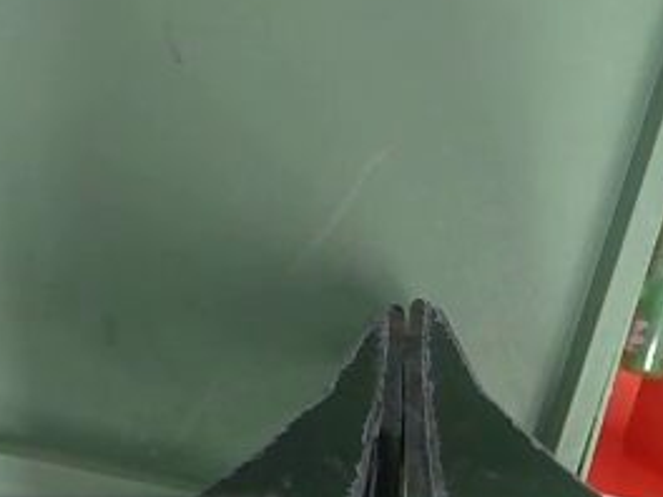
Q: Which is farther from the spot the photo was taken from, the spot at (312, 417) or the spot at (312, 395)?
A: the spot at (312, 395)
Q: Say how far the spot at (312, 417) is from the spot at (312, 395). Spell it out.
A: four centimetres
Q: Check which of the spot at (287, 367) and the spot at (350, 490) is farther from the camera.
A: the spot at (287, 367)
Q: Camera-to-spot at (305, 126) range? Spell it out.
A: fourteen centimetres
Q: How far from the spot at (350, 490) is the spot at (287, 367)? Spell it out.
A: six centimetres
